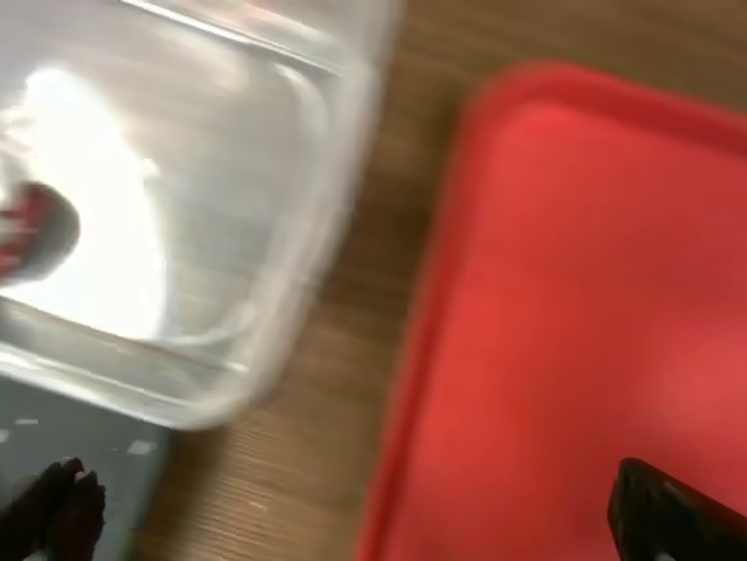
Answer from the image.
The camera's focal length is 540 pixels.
### How far are the pincers' tips from the red serving tray at x=645, y=327? A rough figure will do. Reply in plain English.
I estimate 232 mm.

